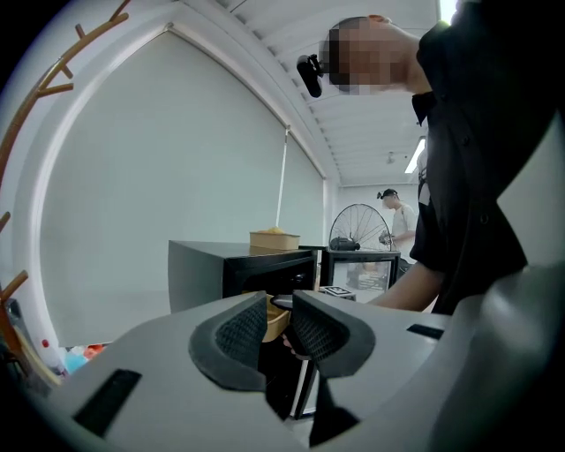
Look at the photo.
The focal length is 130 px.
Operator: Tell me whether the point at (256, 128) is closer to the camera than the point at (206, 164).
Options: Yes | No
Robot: No
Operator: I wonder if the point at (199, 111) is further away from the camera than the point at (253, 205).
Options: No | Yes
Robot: No
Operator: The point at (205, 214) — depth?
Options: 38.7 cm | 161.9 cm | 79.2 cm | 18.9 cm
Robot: 79.2 cm
